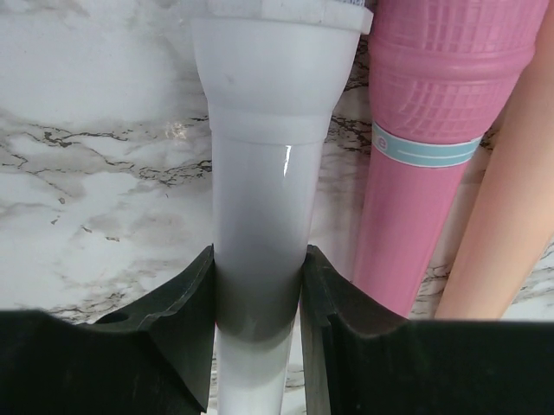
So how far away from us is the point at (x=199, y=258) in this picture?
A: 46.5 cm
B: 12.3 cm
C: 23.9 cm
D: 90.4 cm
B: 12.3 cm
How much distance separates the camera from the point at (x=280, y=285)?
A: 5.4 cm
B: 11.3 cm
B: 11.3 cm
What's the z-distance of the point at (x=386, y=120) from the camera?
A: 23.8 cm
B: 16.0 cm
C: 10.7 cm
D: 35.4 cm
C: 10.7 cm
